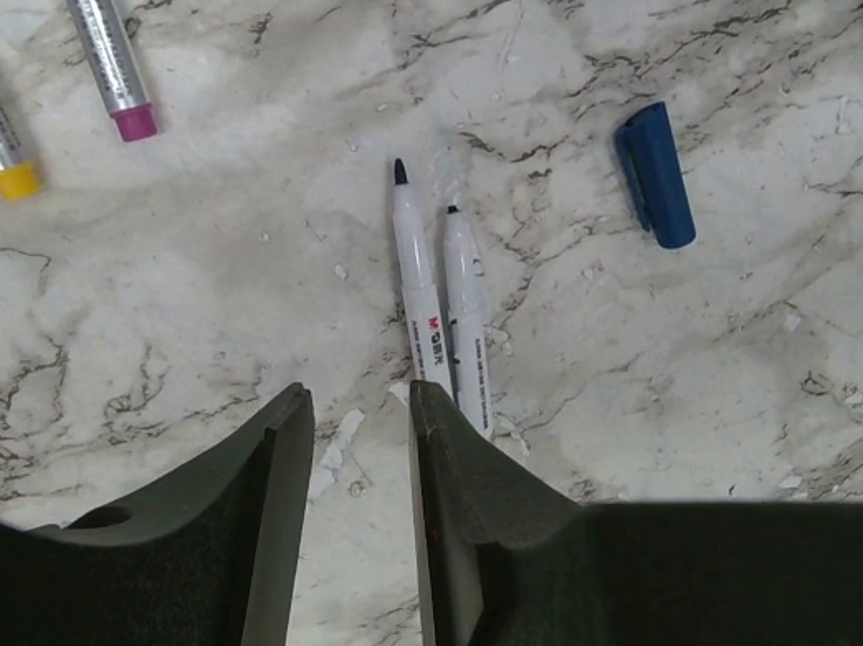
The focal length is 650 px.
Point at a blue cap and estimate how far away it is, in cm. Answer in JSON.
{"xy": [643, 141], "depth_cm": 17.7}
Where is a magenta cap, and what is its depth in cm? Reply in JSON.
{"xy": [138, 124], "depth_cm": 15.8}
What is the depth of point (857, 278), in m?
0.214
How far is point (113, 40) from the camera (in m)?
0.151
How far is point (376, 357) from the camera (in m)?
0.198
